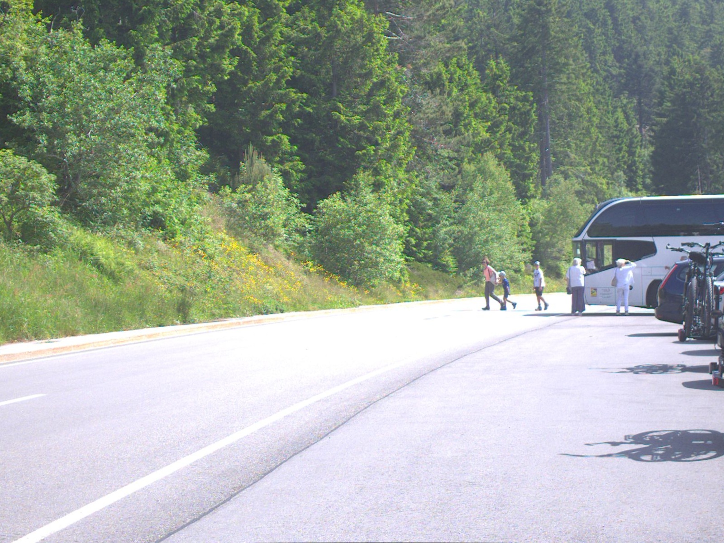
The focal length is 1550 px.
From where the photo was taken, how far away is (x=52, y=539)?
8.34 m

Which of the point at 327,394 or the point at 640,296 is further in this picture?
the point at 640,296

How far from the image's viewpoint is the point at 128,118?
4548 centimetres

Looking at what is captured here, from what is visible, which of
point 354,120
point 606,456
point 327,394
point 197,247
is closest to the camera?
point 606,456

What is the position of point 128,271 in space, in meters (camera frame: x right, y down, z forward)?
(-6.15, 0.00, 40.94)

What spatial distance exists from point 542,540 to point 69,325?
2751cm

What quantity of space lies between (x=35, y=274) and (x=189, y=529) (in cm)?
2872

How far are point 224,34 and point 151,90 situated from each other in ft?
65.5

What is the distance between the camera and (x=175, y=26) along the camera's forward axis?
53.8m

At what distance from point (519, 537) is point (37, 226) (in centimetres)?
3246

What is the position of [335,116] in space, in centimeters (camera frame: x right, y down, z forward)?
(-124, -720, 7234)

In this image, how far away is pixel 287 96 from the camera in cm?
7117

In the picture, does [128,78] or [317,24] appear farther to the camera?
[317,24]

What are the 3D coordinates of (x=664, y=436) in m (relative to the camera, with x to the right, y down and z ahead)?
(2.39, 1.30, 12.24)

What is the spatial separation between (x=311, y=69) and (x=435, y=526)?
211 feet

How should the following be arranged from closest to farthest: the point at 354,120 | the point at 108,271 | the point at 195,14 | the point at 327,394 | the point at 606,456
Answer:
the point at 606,456, the point at 327,394, the point at 108,271, the point at 195,14, the point at 354,120

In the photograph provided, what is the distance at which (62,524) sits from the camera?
8870 millimetres

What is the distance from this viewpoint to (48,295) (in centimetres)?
3387

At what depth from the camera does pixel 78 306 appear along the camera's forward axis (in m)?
35.7

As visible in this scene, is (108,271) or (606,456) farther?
(108,271)

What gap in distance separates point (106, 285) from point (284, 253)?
21.2 metres

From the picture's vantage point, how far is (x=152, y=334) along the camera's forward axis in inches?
1282

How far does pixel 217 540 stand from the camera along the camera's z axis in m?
8.14
